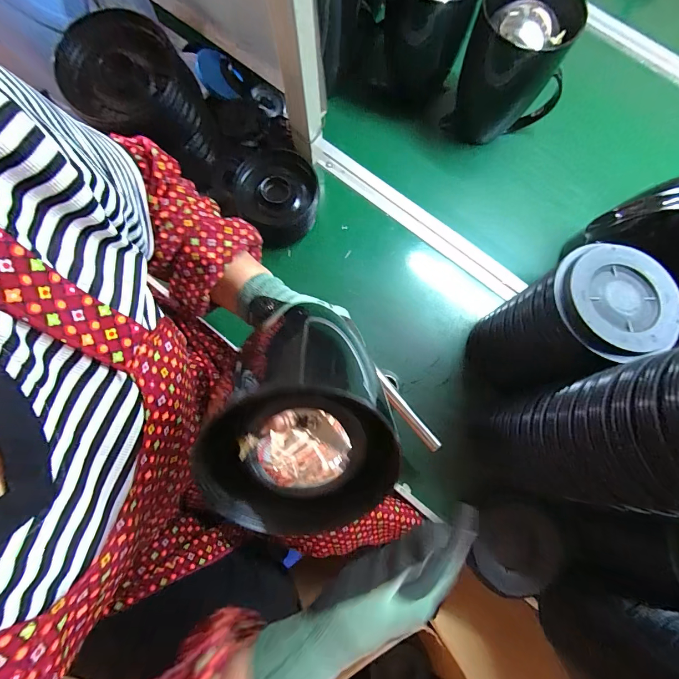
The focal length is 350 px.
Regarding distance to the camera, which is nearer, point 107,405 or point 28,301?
point 28,301

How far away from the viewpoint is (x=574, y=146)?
603 mm

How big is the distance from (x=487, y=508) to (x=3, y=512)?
49.4 centimetres

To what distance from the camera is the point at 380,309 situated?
563 millimetres

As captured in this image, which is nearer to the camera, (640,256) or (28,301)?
(28,301)

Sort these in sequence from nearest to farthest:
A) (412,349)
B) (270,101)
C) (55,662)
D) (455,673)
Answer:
(55,662)
(412,349)
(270,101)
(455,673)

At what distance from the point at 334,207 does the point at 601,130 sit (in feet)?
1.607

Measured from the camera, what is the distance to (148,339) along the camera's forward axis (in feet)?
0.860

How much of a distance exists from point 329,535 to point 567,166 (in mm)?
692

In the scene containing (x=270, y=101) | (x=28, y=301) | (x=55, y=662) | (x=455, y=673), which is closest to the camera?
(x=28, y=301)

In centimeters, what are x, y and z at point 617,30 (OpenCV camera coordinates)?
(50.0, -55.5, 62.9)

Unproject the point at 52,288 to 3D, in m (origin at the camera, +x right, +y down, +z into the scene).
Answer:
(-0.169, -0.030, 0.209)

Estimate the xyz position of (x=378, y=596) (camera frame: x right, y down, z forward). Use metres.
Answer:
(0.028, 0.187, 0.254)

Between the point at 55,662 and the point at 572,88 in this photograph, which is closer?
the point at 55,662

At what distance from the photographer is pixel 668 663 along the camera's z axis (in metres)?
0.333

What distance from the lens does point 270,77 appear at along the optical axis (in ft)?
1.790

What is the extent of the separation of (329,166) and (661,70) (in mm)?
633

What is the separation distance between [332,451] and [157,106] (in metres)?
0.502

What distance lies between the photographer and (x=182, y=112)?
482 millimetres

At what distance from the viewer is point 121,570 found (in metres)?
0.269

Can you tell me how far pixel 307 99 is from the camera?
50.6 centimetres

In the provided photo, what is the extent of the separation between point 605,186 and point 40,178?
2.495 ft

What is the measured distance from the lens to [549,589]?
43.2 cm
